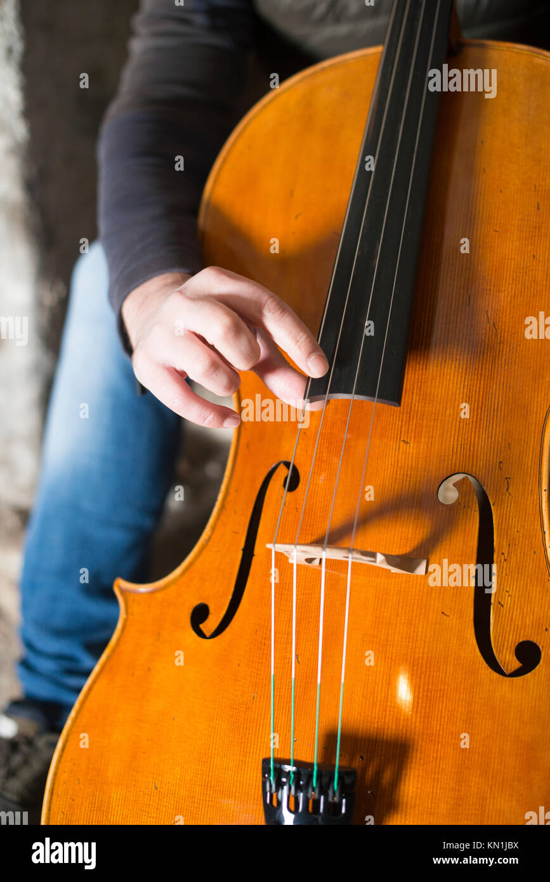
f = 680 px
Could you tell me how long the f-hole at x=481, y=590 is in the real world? Around 12.3 cm
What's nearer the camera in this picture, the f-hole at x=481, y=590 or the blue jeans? The f-hole
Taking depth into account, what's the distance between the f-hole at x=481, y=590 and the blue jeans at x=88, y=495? Around 39.5 cm
